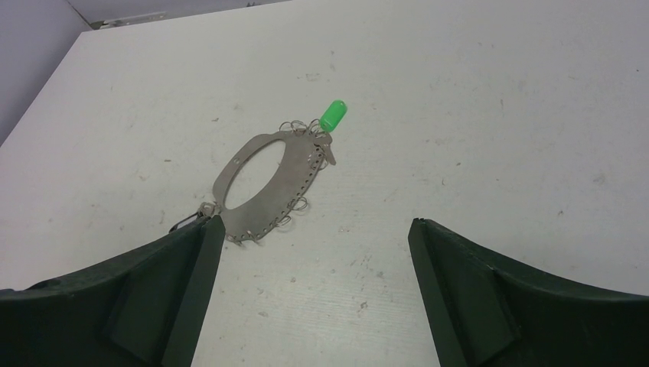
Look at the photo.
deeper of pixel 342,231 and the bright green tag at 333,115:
The bright green tag at 333,115
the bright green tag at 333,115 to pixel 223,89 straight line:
8.2 in
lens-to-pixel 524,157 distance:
13.9 in
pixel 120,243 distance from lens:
16.9 in
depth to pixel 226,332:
13.3 in
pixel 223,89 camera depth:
21.0 in
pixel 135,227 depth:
17.2 in
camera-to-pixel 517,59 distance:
16.5 in
